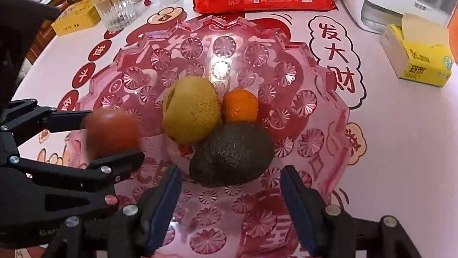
### Is there more horizontal room between the yellow tissue box at pixel 79,16 and the left edge of the photo than between it and the right edge?
(A) yes (B) no
B

### Which side edge of the image is the yellow tissue box at pixel 79,16 close to, left or right?
(A) left (B) right
A

